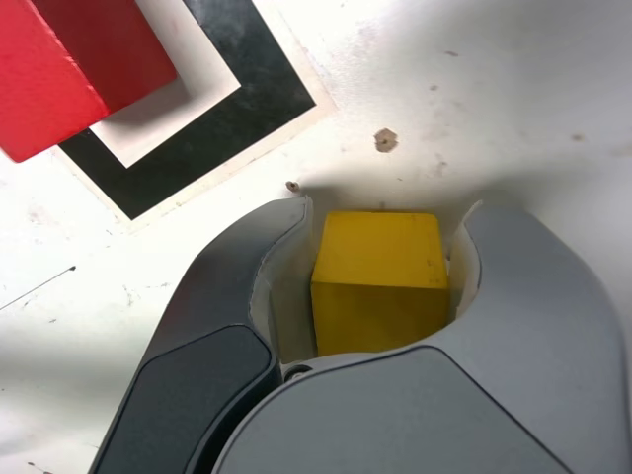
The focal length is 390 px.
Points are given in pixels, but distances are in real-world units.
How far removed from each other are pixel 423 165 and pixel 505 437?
0.10 metres

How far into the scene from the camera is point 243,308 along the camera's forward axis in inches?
3.11

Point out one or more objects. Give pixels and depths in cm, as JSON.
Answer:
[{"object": "yellow cube", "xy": [380, 280], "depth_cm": 11.0}]

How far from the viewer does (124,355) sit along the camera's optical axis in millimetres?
231

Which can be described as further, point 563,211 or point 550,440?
point 563,211

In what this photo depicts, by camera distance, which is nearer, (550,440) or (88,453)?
(550,440)

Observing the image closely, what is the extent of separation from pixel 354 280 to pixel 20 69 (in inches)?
3.96

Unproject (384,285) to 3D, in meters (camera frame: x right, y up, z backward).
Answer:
(0.020, -0.014, -0.108)

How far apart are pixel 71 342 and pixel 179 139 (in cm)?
16.4

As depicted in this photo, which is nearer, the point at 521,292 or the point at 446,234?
the point at 521,292

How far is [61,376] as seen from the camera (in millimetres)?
257

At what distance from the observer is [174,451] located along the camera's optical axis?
5.7 centimetres

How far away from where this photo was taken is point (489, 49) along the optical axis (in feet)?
0.37

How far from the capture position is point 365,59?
0.12 meters

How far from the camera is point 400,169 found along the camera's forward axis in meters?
0.14

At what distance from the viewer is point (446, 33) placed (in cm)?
11.1

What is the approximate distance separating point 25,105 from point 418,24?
0.359 ft

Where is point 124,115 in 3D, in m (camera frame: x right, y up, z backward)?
(-0.069, 0.045, -0.141)
